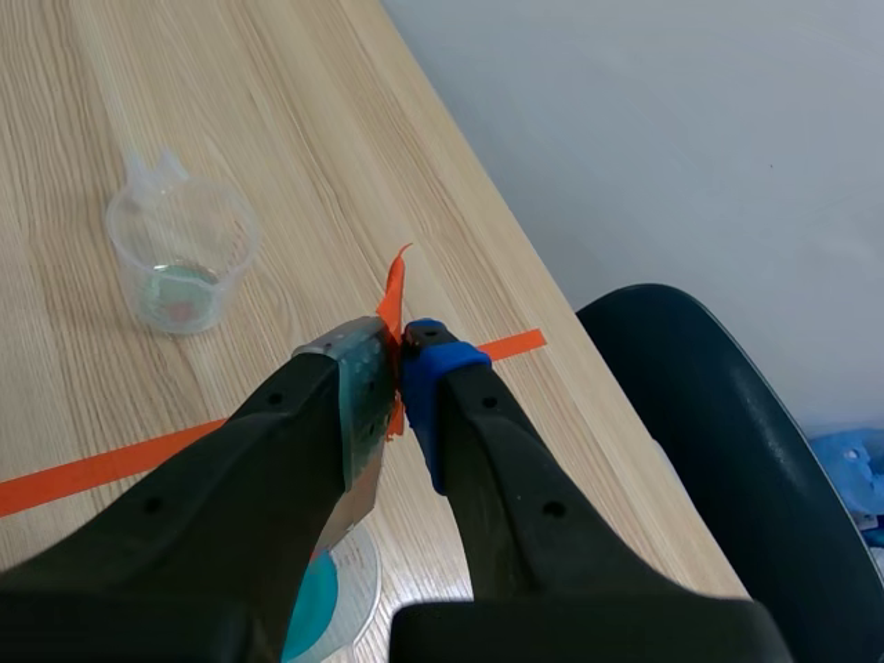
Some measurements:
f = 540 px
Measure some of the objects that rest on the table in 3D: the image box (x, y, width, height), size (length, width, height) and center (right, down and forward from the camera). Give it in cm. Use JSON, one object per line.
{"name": "clear plastic measuring cup", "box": [105, 152, 153, 182], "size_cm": [19.4, 9.0, 9.0], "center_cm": [-20.1, -8.8, 40.8]}

